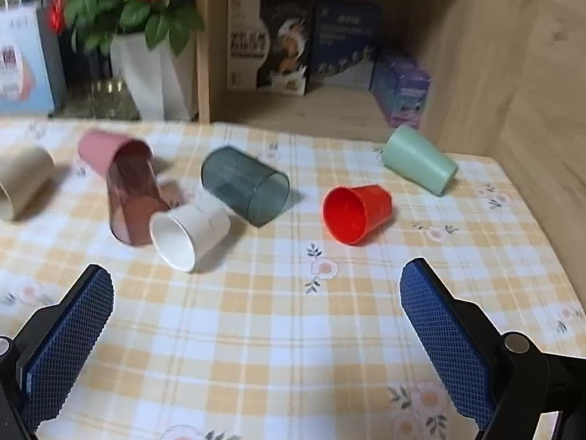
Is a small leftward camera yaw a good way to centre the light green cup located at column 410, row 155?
no
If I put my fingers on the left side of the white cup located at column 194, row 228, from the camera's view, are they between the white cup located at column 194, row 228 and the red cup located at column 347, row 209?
no
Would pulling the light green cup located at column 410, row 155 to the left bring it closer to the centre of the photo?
yes
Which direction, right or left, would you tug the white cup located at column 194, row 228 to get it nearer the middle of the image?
right
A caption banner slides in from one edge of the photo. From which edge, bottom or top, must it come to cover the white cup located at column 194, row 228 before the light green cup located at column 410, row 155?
bottom
